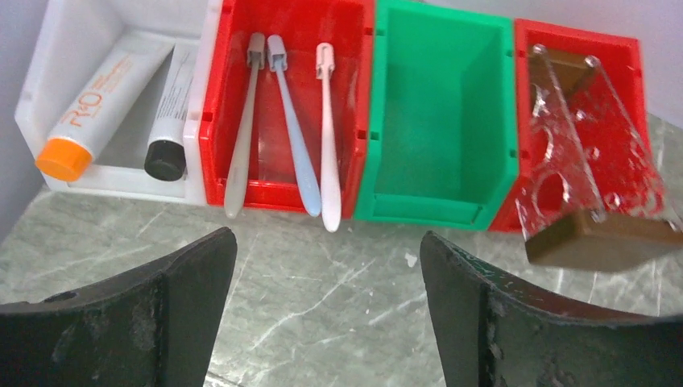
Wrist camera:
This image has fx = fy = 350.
point (304, 220) depth value = 12.6 inches
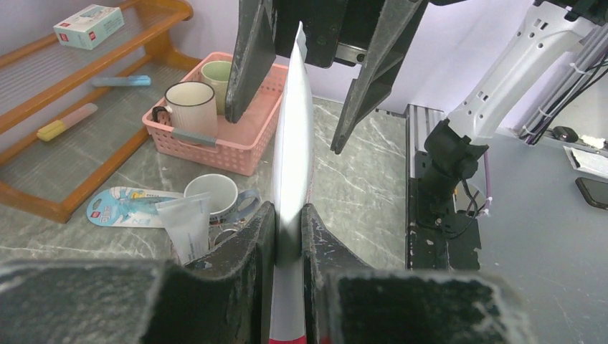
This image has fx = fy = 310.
point (487, 260) depth value = 19.9 inches
